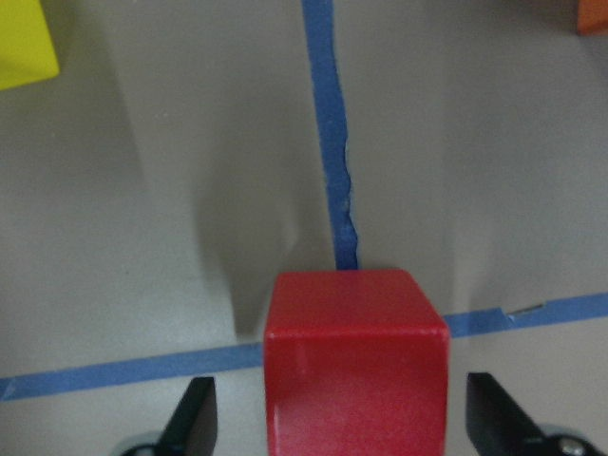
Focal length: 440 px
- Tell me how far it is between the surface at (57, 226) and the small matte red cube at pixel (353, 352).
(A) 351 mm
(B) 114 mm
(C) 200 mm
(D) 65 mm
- B
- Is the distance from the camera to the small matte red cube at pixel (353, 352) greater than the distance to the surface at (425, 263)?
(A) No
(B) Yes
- A
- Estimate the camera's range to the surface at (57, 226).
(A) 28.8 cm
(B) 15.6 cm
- B
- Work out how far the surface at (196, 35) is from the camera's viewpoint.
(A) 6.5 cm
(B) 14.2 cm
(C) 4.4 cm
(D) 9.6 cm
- B
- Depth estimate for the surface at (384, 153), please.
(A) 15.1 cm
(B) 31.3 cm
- A
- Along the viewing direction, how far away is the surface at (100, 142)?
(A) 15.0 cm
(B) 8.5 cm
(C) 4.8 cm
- A
